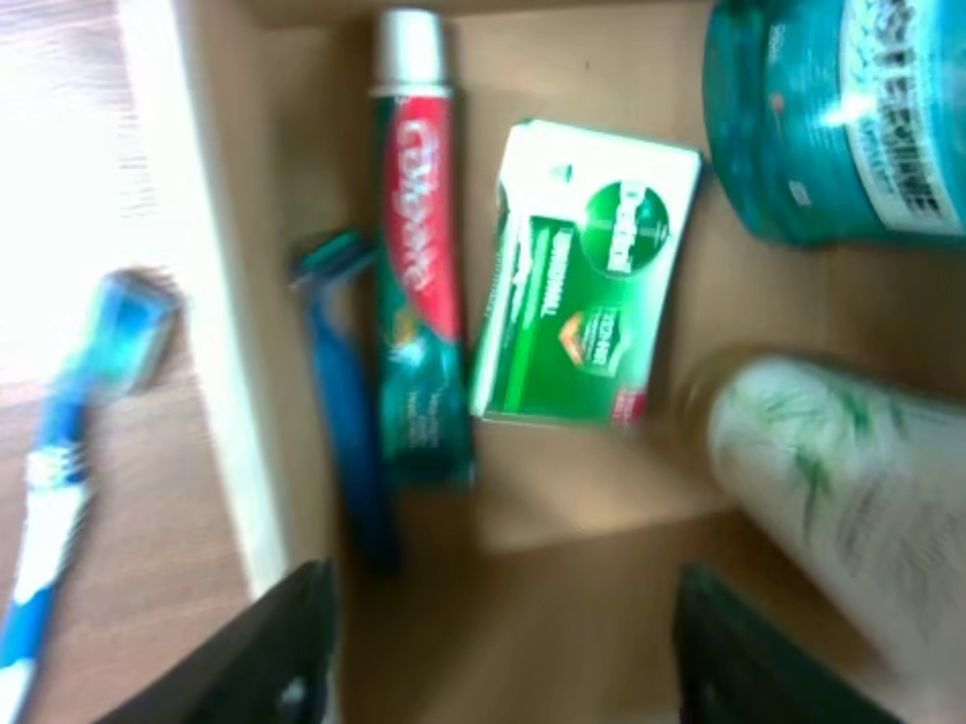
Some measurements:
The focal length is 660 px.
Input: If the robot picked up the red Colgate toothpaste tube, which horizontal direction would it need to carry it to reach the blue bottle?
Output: right
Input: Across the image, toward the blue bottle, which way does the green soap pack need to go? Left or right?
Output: right
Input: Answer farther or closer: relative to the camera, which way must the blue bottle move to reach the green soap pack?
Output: farther
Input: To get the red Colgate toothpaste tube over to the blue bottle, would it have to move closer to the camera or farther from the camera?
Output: closer
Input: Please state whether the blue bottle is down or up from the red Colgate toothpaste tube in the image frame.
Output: up
